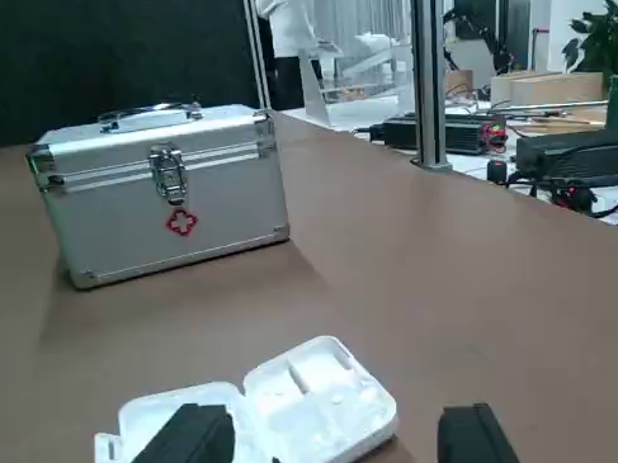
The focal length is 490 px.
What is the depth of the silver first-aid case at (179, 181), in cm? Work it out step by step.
Actual span ~ 24.3 cm
Endpoints: (49, 213), (278, 158)
Apparent span = sqrt((278 - 49)**2 + (213 - 158)**2) = 236 px
Distance = focal length * actual span / apparent span = 490 * 24.3 / 236 = 50.5 cm
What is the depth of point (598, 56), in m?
3.40
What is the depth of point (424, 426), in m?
0.31
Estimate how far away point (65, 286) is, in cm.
55.7
